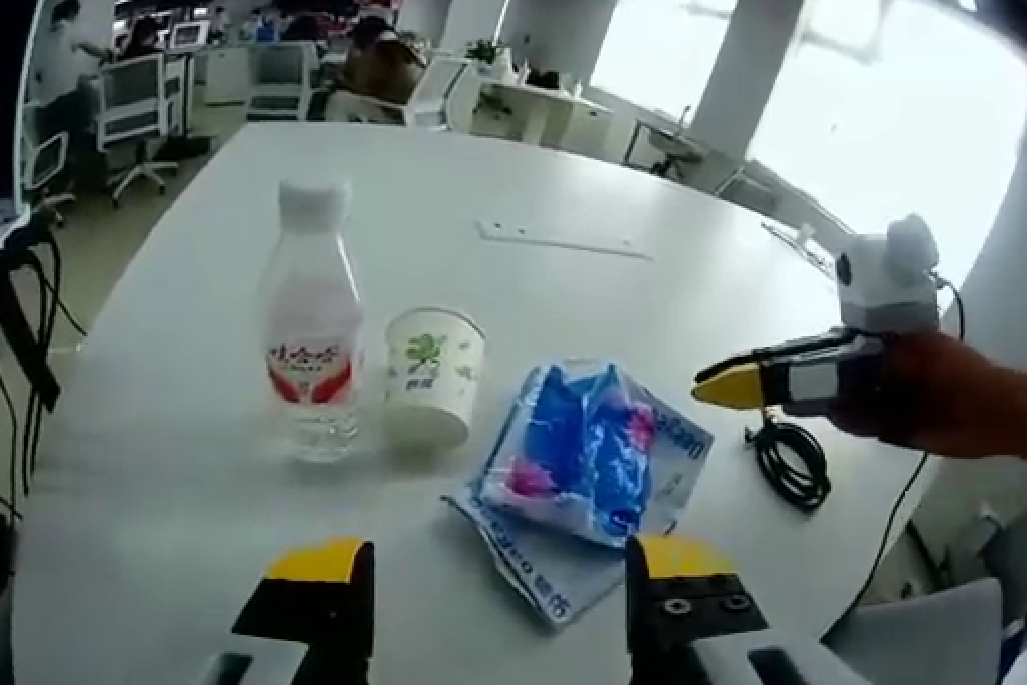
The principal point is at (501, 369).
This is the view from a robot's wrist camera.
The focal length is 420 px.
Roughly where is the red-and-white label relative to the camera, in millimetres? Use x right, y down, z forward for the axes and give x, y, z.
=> (-90, 6, 188)
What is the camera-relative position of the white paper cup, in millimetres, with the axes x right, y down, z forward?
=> (-44, -10, 267)
